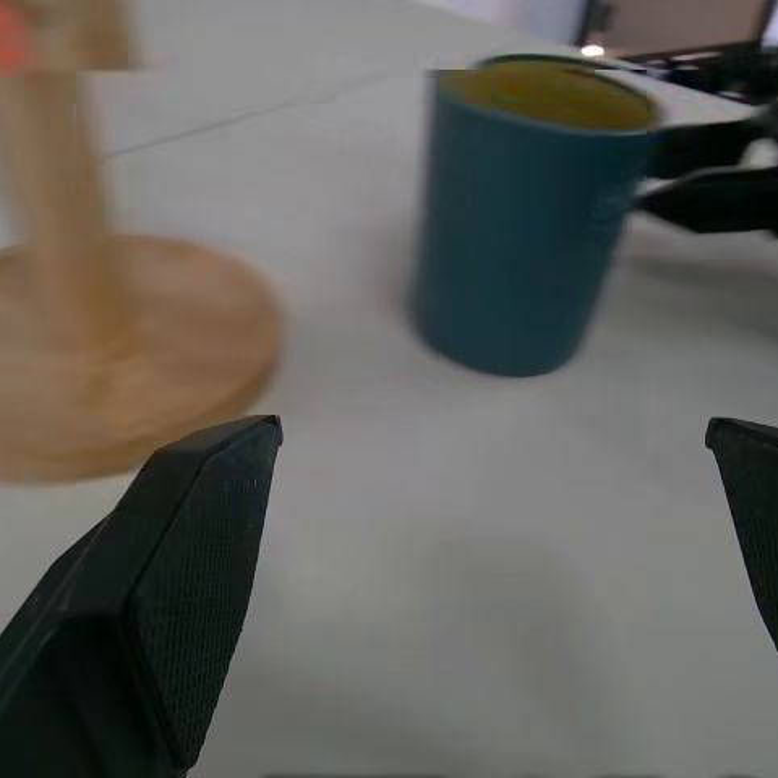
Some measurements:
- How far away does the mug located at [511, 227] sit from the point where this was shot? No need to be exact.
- ~20 cm
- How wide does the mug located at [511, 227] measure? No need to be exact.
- ~7 cm
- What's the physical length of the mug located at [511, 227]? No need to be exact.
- ~12 cm
